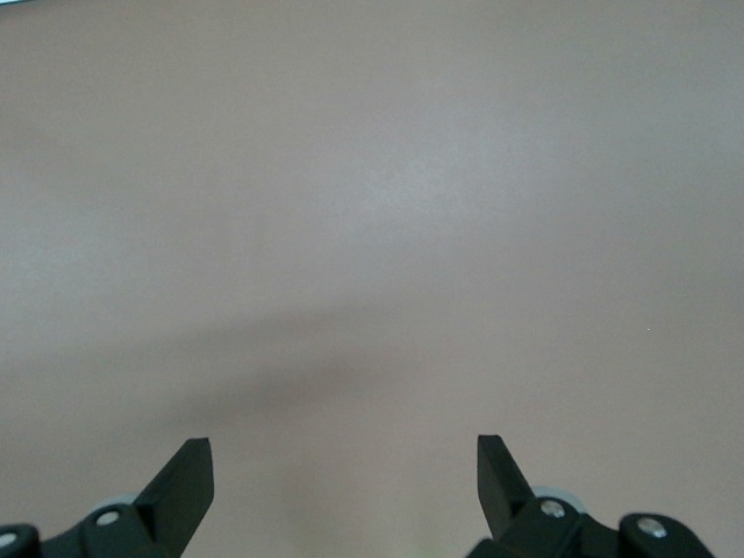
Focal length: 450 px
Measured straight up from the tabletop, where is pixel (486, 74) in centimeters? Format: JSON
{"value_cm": 0.0}

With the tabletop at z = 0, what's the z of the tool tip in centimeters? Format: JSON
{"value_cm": 47.2}

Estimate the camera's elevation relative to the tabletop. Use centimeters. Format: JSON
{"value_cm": 63.0}

